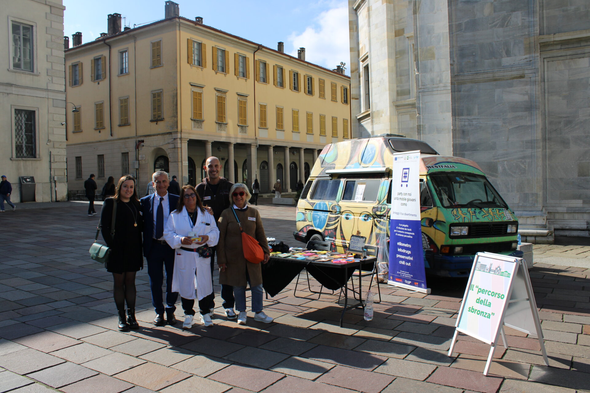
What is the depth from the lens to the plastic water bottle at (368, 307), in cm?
565.6
